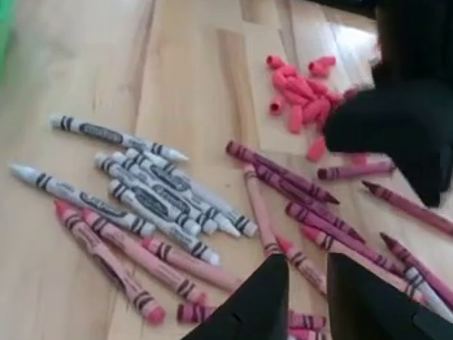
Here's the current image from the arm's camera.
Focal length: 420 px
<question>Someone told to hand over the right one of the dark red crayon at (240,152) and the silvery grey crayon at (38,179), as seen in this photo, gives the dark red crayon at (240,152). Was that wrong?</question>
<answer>No.</answer>
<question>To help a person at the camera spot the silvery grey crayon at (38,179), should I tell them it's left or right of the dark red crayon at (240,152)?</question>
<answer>Left.</answer>
